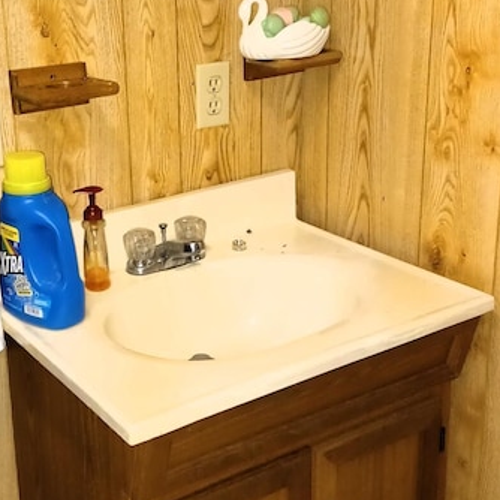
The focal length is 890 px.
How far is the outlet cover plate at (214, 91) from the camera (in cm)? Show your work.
Edges: (212, 62), (211, 128)
Real span: about 12.3 cm
Span in pixels = sqrt((212 - 211)^2 + (128 - 62)^2) = 66 px
Distance = focal length * real span / span in pixels = 890 * 12.3 / 66 = 165.9 cm
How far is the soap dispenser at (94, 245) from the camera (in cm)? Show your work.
Edges: (88, 185), (98, 292)
Real span: about 18.3 cm
Span in pixels = sqrt((98 - 88)^2 + (292 - 185)^2) = 107 px
Distance = focal length * real span / span in pixels = 890 * 18.3 / 107 = 152.2 cm
